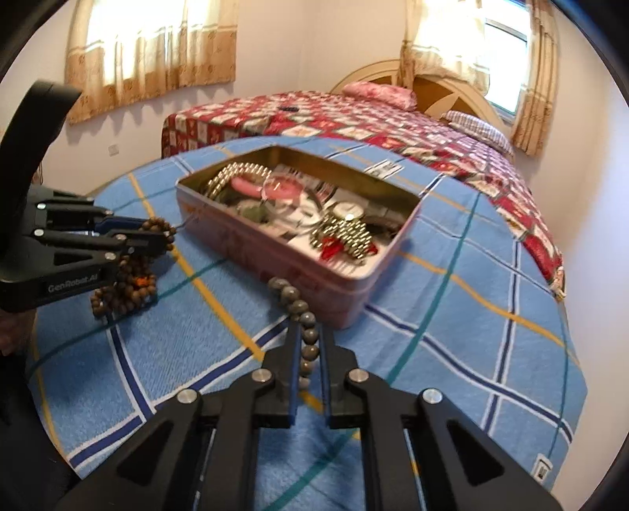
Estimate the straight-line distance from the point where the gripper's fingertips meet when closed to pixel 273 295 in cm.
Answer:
4.9

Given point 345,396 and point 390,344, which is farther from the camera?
point 390,344

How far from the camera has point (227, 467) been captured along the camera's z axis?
0.038m

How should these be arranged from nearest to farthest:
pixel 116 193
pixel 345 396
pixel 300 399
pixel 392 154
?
pixel 345 396 → pixel 300 399 → pixel 116 193 → pixel 392 154

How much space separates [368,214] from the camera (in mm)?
227

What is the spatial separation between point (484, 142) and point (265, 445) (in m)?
1.994

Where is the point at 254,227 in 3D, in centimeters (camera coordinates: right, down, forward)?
(-3.3, -2.5, 14.6)

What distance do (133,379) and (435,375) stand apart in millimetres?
184

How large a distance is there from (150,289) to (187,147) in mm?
972

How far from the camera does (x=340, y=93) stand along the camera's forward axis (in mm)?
2011

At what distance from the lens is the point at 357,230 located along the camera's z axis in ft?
0.667

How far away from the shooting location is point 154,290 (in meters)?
0.148

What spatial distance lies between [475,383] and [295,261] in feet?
0.475

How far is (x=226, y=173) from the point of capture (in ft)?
0.751

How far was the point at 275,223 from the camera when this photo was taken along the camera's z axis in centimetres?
22.6

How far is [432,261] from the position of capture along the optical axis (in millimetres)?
203

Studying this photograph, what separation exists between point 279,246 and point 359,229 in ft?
0.300

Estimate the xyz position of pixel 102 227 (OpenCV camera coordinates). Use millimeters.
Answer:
(-149, -30, 126)

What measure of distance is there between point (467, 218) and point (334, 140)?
28.2cm

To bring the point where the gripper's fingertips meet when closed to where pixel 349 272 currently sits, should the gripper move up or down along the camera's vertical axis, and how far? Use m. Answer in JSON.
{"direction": "up", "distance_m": 0.033}

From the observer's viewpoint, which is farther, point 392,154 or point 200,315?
point 392,154

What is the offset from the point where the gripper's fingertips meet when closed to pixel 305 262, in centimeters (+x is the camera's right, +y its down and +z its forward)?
(-0.2, -3.9, 0.4)

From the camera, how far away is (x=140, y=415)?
0.087 metres

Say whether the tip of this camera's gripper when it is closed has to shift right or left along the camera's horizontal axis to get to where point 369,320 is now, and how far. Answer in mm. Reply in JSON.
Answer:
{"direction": "right", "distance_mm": 41}

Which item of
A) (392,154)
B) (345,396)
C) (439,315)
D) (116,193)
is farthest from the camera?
(392,154)

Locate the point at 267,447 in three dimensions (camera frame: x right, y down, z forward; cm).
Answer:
(-1.9, 8.7, 9.2)

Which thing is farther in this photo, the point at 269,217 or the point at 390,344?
the point at 269,217
